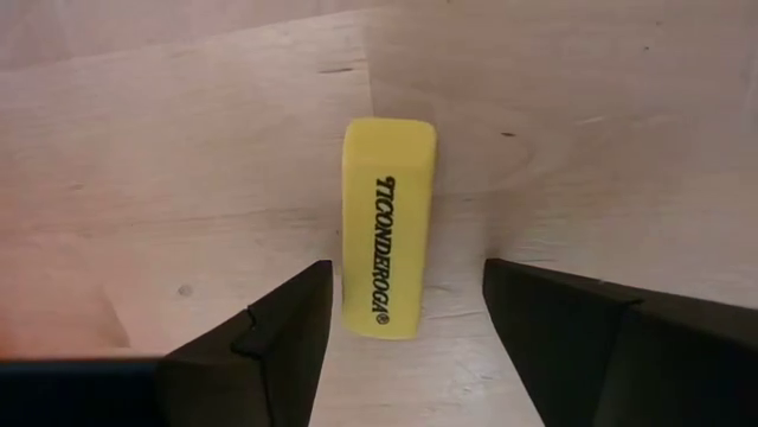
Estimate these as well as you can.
The breadth of the yellow eraser stick is about 2.0 cm.
The yellow eraser stick has a depth from the camera of 9.3 cm.
